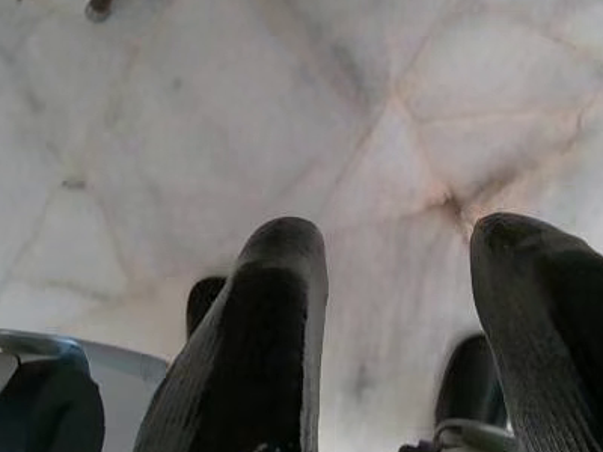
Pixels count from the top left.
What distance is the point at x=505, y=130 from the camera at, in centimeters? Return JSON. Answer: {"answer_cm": 66.1}
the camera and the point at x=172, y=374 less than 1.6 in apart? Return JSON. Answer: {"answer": false}
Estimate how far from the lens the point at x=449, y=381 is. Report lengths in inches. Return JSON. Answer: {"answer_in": 25.4}
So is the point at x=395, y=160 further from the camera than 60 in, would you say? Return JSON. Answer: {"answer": false}
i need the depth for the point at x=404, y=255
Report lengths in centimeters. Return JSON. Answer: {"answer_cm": 67.5}
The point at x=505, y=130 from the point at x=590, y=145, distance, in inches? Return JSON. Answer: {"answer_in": 3.6}
